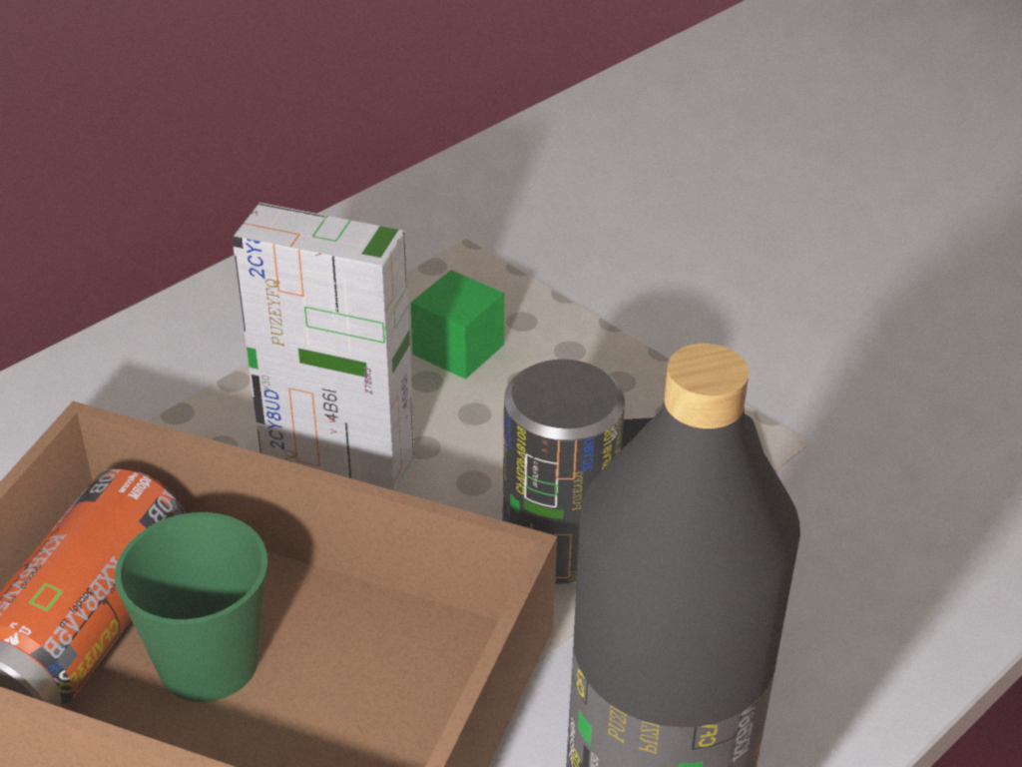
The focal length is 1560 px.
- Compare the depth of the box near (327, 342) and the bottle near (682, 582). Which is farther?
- The box.
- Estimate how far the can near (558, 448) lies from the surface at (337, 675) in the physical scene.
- 17.4 centimeters.
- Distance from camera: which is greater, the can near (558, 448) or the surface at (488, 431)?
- The surface at (488, 431).
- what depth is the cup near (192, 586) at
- 85.7 centimeters.
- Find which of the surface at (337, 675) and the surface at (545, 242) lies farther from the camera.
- The surface at (545, 242).
